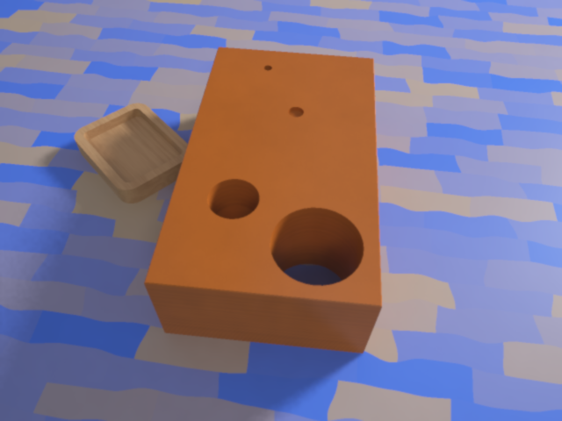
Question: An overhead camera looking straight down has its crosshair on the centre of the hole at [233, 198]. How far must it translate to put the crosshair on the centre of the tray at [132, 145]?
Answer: 12 cm.

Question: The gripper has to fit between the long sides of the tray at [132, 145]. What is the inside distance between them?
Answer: 5 cm.

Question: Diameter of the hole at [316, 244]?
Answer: 5 cm.

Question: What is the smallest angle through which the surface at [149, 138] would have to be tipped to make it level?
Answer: 0 degrees.

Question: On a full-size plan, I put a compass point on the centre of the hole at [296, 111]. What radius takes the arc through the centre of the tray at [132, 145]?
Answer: 12 cm.

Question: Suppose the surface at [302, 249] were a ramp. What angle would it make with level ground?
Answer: 90 degrees.

